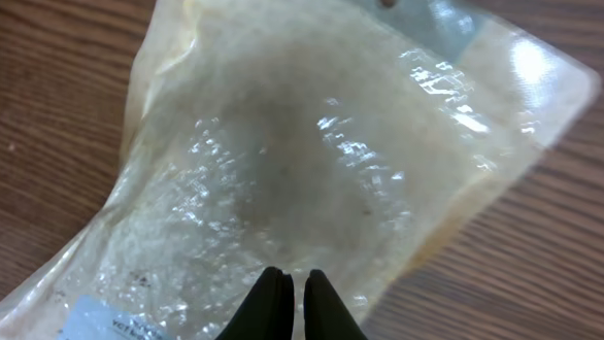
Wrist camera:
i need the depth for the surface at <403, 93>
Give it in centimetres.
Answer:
14.2 cm.
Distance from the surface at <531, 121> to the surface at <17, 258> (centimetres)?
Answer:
24.9 cm.
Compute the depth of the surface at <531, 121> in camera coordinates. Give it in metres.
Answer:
0.139 m.
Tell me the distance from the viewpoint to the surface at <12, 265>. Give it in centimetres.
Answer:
16.5 cm.
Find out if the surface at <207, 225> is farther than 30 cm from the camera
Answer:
No.
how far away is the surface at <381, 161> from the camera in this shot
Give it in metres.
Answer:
0.145 m.
